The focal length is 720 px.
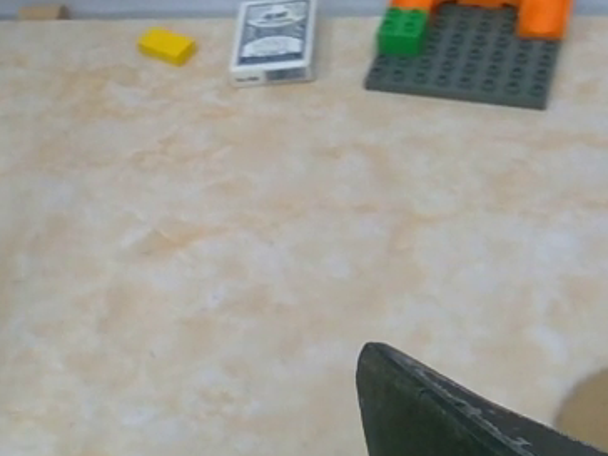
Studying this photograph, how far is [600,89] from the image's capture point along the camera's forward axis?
21.89 inches

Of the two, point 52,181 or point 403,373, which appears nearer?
point 403,373

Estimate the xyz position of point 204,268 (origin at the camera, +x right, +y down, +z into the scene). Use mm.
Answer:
(-69, 27, 490)

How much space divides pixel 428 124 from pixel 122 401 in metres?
0.294

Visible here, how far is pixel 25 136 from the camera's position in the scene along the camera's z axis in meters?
0.594

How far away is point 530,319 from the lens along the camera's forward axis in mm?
448

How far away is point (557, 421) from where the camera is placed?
405 millimetres

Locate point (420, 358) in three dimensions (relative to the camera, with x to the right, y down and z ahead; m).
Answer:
(0.064, 0.076, 0.437)

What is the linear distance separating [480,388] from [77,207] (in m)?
0.310

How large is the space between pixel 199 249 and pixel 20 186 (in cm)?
17.3

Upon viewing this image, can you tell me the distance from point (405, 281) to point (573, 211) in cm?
11.5

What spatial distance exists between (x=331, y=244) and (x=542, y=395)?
155 mm

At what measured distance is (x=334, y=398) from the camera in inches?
16.71

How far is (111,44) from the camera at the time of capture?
2.162 ft

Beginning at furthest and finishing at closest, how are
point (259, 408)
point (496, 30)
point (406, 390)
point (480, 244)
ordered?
point (496, 30) > point (480, 244) > point (259, 408) > point (406, 390)

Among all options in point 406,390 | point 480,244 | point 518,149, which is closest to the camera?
point 406,390

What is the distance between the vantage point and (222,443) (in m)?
0.411

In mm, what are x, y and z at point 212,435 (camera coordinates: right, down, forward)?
(-54, 121, 415)

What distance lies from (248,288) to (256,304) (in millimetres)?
14

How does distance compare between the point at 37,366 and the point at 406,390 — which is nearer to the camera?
the point at 406,390

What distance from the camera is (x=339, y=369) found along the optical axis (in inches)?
17.14

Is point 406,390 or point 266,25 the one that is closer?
point 406,390

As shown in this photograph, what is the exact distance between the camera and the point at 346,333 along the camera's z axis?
45.0 cm
